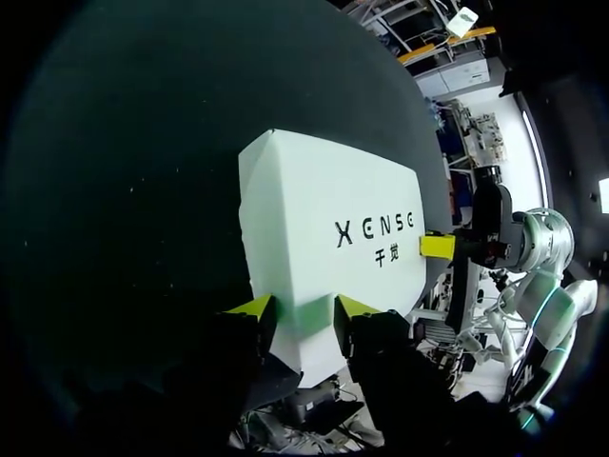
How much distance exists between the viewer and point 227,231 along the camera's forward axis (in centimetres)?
11.7

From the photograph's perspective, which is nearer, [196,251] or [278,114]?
[196,251]

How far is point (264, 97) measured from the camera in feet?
0.454

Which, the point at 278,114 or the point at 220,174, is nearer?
the point at 220,174

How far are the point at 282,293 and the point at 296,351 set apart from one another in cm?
3.7

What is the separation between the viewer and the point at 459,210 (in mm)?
3317

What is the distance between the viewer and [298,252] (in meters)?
0.097

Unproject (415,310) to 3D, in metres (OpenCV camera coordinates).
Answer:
(0.822, 0.656, 1.250)

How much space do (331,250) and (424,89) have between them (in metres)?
4.486

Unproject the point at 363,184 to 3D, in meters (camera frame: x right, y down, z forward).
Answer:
(0.040, -0.027, 0.132)

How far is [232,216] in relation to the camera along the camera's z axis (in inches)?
4.74

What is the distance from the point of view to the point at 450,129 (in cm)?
310.3

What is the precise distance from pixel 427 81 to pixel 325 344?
4301mm

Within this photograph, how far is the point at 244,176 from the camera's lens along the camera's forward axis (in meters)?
0.117

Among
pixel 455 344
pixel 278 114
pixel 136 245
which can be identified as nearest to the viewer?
pixel 136 245

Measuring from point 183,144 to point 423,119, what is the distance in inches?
23.89

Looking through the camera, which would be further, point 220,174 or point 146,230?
point 220,174

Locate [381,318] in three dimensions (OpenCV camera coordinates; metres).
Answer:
(0.035, 0.044, 0.081)

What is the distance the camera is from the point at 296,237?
9.7 centimetres

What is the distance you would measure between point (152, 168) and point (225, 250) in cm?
6.8

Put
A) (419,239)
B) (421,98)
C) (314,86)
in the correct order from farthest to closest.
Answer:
(421,98)
(419,239)
(314,86)

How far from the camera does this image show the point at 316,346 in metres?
0.104

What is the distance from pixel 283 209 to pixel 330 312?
6.7 centimetres
